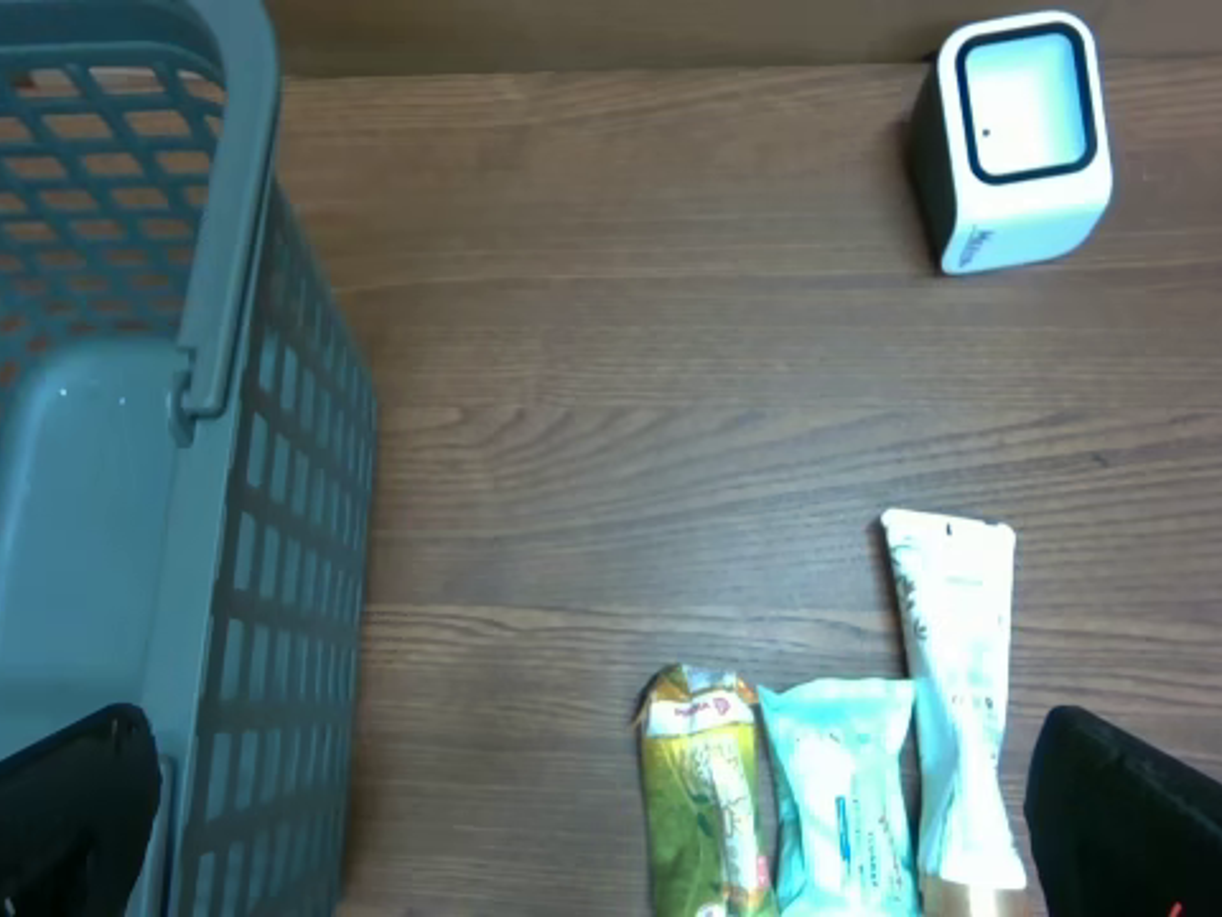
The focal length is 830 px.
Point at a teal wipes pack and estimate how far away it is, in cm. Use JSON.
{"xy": [838, 722], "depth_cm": 42.8}
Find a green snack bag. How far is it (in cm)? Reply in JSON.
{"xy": [696, 717], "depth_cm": 42.0}
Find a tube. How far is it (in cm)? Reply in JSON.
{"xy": [950, 551], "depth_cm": 45.3}
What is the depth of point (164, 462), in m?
0.496
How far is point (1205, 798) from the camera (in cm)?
6.9
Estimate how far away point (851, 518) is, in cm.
48.5
